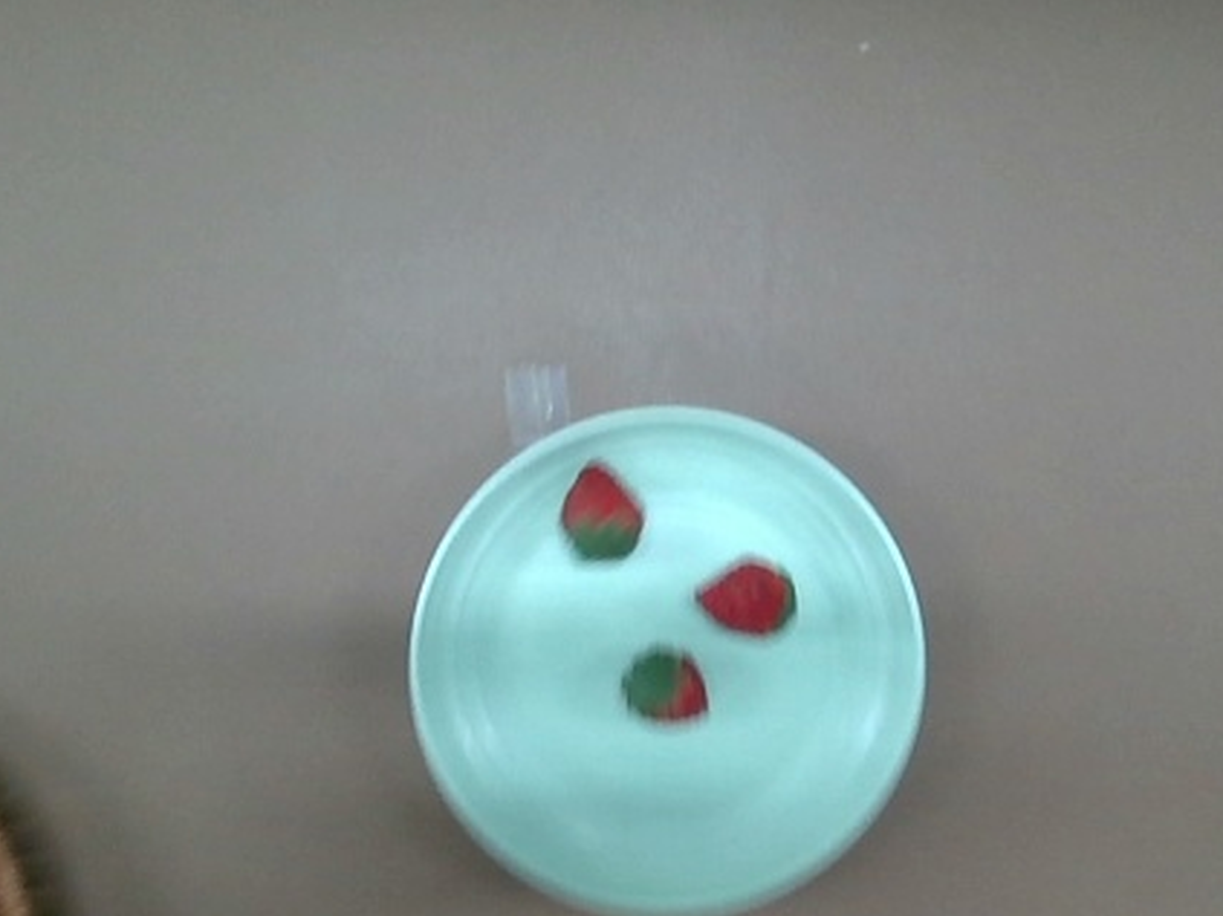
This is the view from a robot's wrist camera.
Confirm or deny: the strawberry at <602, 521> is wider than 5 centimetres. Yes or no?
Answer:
no
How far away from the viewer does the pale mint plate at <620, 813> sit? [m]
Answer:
0.454 metres or so.
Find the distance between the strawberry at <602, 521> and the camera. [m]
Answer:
I'd estimate 0.433 metres.
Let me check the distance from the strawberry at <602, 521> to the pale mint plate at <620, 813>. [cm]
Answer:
I'd say 11.8 centimetres.
